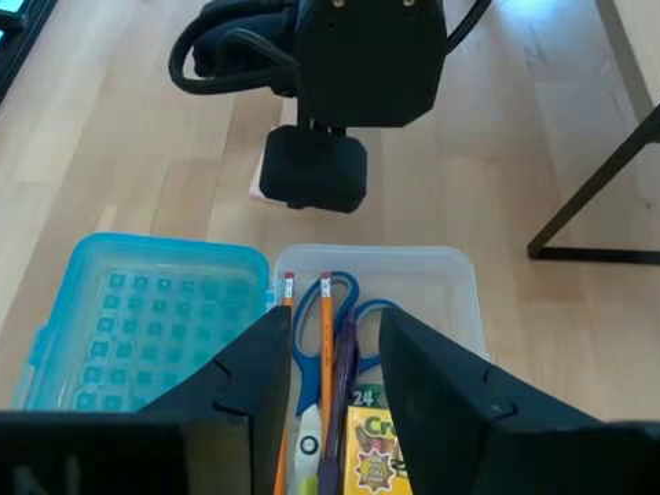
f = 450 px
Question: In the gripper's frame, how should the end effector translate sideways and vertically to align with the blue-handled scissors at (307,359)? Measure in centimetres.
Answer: 0.4 to the left, 11.2 down

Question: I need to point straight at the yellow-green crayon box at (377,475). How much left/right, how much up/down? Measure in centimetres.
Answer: 3.3 to the right, 13.8 down

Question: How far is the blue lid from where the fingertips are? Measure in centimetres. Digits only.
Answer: 23.8

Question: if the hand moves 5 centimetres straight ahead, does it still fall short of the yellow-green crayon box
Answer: yes

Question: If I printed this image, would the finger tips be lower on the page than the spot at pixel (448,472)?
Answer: no

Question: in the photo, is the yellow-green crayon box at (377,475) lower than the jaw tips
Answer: yes

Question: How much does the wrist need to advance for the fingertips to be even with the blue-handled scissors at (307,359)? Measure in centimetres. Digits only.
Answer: 15.6

